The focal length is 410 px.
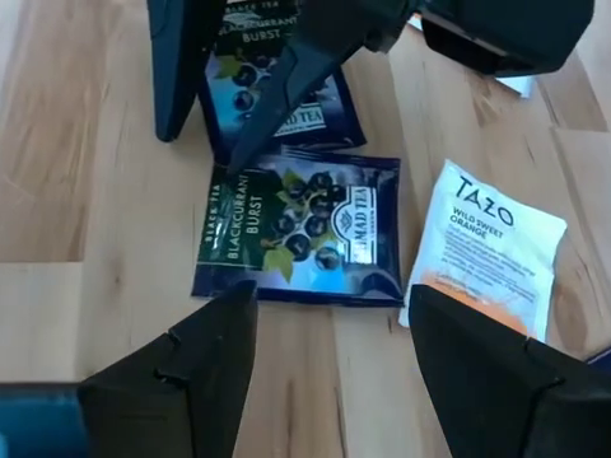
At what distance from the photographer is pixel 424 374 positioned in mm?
97

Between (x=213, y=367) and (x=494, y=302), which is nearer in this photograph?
(x=213, y=367)

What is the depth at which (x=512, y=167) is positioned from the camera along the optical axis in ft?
0.671

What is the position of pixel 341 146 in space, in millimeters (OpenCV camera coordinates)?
(16, -36, 180)

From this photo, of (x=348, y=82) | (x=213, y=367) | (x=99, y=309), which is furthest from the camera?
(x=348, y=82)

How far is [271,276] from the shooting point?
15.3 centimetres

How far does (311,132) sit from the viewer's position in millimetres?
177

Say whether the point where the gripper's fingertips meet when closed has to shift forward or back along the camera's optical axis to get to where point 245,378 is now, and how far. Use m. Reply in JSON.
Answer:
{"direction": "back", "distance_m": 0.019}

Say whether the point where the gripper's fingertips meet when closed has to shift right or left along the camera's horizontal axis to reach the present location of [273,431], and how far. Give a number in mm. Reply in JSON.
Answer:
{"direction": "left", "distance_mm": 21}

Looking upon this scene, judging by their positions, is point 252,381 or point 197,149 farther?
point 197,149

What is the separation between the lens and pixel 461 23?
113 mm

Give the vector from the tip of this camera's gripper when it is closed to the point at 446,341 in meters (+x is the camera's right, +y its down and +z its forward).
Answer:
(0.019, 0.003, -0.024)

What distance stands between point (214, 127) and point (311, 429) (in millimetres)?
118

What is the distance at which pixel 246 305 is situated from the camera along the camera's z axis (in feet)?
0.289

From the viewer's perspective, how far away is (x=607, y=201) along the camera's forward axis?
0.697 feet

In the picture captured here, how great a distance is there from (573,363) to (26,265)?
0.155m

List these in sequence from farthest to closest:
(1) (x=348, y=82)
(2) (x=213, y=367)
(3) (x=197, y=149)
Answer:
(1) (x=348, y=82) → (3) (x=197, y=149) → (2) (x=213, y=367)

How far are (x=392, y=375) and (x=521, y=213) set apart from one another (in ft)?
0.333

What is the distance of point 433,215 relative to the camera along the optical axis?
18.0 centimetres

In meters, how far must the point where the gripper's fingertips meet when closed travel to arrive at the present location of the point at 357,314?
0.052

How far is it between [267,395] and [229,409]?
6.7 cm

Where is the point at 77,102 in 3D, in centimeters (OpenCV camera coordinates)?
(-9.0, -5.0, 16.2)

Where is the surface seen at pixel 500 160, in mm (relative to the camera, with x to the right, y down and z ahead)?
(97, -34, 204)

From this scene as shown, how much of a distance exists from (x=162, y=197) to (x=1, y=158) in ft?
0.189

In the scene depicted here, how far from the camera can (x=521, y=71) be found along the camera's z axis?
0.120 metres

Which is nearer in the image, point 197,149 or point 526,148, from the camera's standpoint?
point 197,149

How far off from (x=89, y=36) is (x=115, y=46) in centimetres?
1.1
